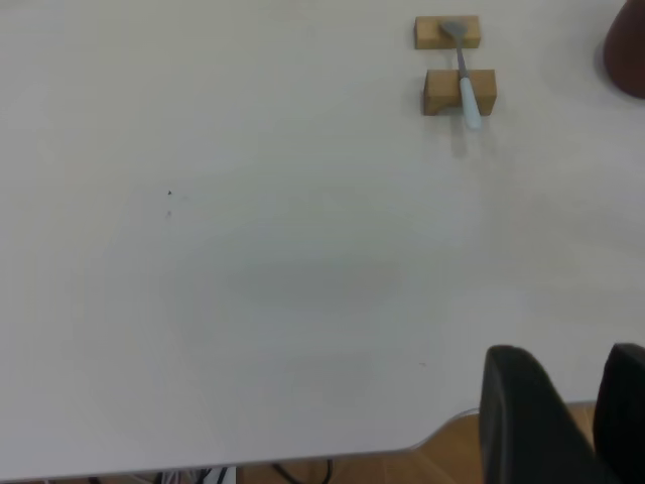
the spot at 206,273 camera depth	52 centimeters
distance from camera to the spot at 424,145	57 centimeters
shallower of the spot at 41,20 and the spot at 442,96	the spot at 442,96
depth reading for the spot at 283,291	51 centimeters
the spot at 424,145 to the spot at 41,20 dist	43 centimeters
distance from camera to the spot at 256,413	47 centimeters
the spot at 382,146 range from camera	58 centimeters
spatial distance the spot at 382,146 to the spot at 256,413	27 centimeters
